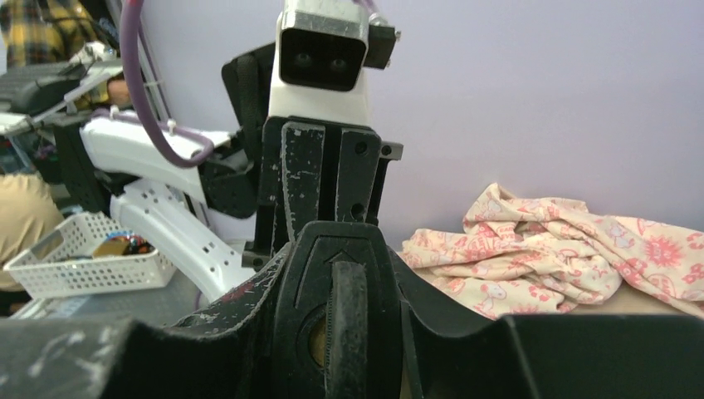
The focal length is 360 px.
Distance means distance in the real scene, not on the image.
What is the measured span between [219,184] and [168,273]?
0.494 m

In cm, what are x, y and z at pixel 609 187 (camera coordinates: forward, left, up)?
(64.6, -46.8, 2.7)

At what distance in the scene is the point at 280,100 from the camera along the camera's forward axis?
7.66 inches

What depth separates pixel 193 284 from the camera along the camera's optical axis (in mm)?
691

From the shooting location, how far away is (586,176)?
64.1 centimetres

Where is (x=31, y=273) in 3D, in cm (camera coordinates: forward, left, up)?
(66.9, 60.4, -13.5)

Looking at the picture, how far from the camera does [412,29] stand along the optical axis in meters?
0.563

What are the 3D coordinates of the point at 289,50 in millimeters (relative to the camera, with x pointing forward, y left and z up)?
(172, 30, 73)

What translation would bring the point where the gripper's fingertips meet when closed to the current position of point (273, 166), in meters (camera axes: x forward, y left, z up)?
(0.042, 0.038, 0.039)

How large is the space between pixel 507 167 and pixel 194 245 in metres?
0.535

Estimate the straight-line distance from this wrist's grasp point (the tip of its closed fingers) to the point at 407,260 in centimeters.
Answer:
53.5

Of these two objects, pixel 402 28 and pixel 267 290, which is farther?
pixel 402 28

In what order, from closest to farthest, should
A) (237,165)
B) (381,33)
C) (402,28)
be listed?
(381,33), (237,165), (402,28)

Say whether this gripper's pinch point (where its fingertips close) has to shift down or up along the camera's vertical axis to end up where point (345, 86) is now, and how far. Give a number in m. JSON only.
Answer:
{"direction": "up", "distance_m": 0.083}

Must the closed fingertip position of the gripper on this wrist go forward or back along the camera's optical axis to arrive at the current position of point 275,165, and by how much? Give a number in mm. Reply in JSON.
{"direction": "forward", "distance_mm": 42}

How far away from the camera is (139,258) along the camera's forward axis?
658 millimetres

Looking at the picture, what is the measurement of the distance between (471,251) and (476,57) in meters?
0.314

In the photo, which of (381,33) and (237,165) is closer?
(381,33)

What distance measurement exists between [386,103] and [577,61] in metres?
0.304

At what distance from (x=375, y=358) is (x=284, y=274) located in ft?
0.117

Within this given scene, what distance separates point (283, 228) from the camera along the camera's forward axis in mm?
198

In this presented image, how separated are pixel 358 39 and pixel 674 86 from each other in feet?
2.103

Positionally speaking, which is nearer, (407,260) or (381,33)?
(381,33)

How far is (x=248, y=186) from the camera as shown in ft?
0.965

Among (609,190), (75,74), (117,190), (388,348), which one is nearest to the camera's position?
(388,348)

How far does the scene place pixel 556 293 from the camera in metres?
0.514

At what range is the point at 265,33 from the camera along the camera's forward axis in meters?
0.592
